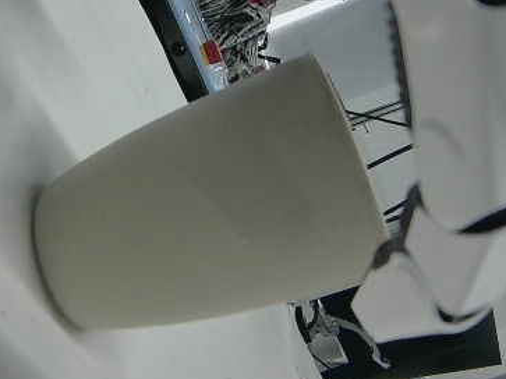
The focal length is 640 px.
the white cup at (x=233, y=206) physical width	6 cm.
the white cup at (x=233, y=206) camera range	17 cm.
